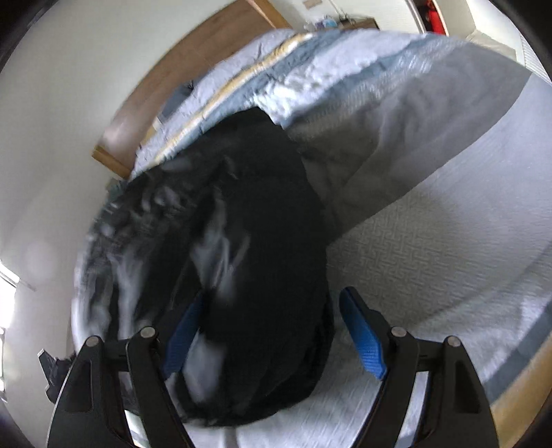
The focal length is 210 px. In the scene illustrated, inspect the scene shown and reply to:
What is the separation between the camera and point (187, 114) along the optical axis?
3.479ft

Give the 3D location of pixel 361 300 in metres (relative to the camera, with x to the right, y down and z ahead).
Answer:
(0.044, 0.033, 0.092)

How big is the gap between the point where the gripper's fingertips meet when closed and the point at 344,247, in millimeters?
75

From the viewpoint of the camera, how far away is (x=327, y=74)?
0.340 m

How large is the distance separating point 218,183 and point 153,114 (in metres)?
1.656

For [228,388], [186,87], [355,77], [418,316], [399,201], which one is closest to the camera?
[228,388]

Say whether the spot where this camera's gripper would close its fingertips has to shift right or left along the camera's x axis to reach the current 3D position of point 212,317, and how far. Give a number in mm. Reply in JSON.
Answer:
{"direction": "left", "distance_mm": 32}

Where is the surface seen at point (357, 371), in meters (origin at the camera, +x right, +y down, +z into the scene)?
(0.060, 0.098, 0.115)

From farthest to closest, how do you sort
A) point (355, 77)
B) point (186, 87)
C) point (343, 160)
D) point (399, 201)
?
point (186, 87), point (355, 77), point (343, 160), point (399, 201)

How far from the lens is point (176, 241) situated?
0.444ft

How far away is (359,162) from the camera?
193 mm

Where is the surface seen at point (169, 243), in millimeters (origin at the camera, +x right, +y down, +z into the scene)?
(-72, 8, 135)

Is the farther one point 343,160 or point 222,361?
point 343,160

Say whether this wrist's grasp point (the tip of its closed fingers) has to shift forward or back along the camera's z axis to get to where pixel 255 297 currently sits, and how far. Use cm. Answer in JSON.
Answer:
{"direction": "back", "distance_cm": 2.8}

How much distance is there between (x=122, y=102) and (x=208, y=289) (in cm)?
183.9

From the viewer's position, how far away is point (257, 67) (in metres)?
0.818

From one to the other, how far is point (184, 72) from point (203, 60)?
0.161 m

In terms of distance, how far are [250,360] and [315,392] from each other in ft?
0.253

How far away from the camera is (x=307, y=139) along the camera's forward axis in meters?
0.263

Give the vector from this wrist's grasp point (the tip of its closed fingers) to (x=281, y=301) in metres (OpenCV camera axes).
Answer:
(0.003, -0.001, -0.026)

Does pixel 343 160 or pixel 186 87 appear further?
pixel 186 87

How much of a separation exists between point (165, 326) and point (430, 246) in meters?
0.171

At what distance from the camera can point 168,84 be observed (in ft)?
3.686

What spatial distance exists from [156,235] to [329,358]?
0.523ft

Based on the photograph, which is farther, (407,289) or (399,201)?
(399,201)

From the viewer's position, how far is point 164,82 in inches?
43.36

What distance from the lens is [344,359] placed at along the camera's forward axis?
124mm
